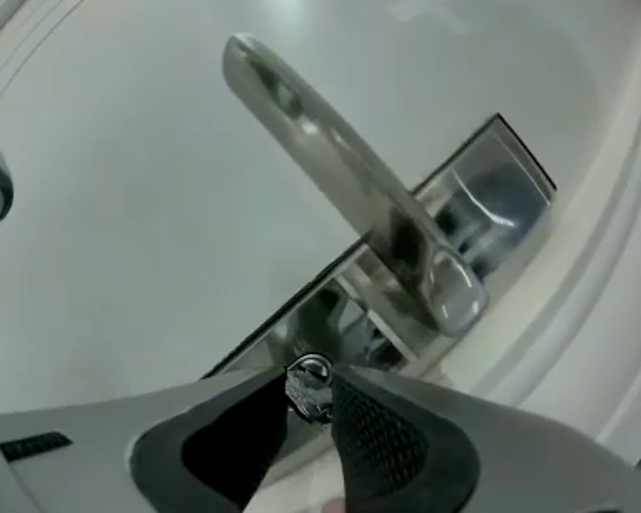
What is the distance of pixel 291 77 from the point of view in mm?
73

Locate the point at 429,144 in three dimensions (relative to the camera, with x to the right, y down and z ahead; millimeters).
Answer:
(67, -68, 140)

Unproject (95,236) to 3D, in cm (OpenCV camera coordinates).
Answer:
(-15.6, -1.2, 14.0)

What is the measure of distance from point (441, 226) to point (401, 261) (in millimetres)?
74

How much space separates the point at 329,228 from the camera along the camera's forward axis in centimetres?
14.0

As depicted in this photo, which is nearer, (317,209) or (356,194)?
(356,194)

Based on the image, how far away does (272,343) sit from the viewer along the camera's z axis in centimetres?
13.5

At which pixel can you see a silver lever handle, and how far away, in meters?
(341,187), 0.078 meters

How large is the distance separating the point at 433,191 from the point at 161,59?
217 millimetres

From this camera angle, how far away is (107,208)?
0.141m

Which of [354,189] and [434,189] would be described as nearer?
[354,189]

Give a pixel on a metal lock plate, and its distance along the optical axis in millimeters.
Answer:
[483,194], 135 millimeters

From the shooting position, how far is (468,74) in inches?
5.52

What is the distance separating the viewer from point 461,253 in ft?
0.439

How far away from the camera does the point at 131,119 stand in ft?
0.462

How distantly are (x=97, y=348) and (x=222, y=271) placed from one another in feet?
0.376

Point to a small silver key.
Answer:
(307, 381)

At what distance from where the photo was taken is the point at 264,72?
7.3 centimetres

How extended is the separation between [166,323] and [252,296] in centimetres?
6.0

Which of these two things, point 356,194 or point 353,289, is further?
point 353,289
